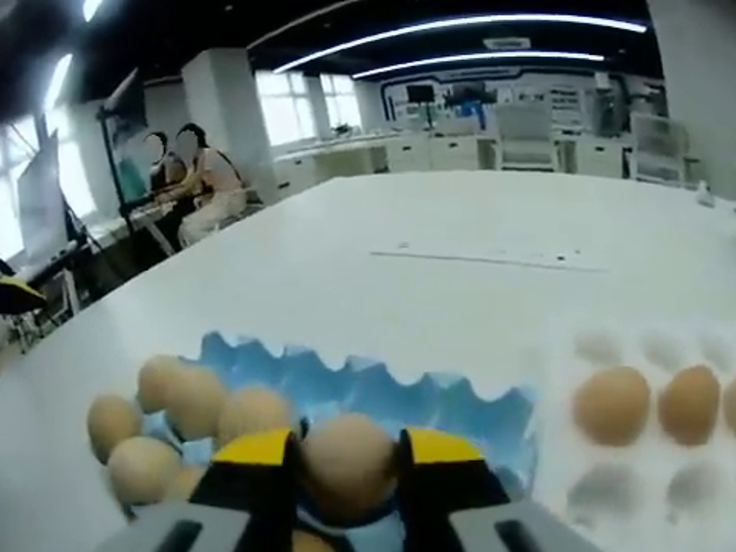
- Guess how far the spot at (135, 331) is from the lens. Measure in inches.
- 12.8 inches
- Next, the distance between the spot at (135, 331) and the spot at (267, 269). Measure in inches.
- 7.9 inches
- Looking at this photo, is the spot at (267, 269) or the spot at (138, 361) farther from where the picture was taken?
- The spot at (267, 269)
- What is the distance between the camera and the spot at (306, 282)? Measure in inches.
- 14.6 inches
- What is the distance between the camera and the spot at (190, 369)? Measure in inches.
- 6.3 inches
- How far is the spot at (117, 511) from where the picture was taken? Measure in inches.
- 4.4 inches
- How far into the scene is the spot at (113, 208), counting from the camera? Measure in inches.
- 123.6 inches
